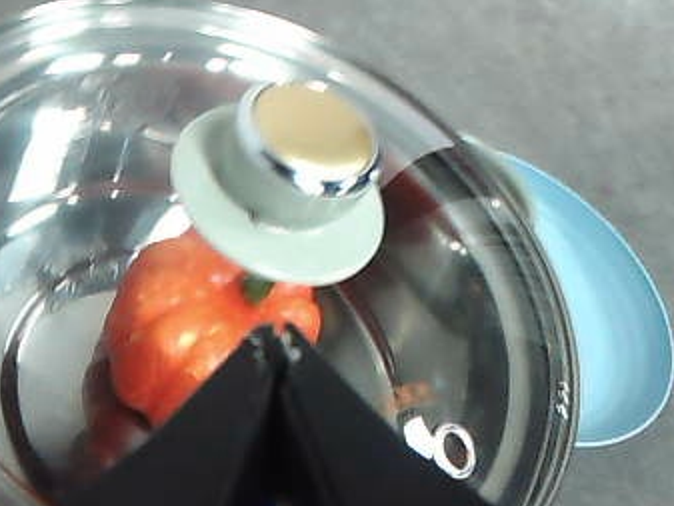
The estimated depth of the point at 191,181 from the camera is 26.2 centimeters.
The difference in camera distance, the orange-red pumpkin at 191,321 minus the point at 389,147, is -6.9 centimeters.
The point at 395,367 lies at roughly 39.5 centimeters from the camera.
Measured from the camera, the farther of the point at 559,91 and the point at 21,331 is the point at 559,91.
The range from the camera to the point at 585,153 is 66.1 centimeters.
